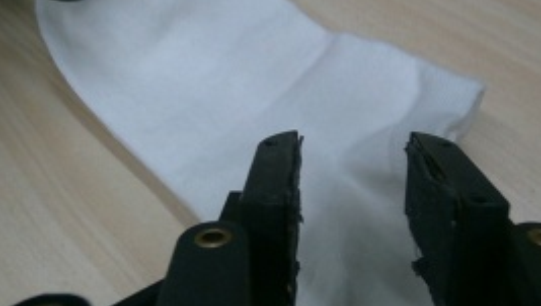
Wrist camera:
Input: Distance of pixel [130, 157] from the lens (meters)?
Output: Close to 0.157 meters.
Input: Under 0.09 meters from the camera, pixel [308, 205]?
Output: Nope
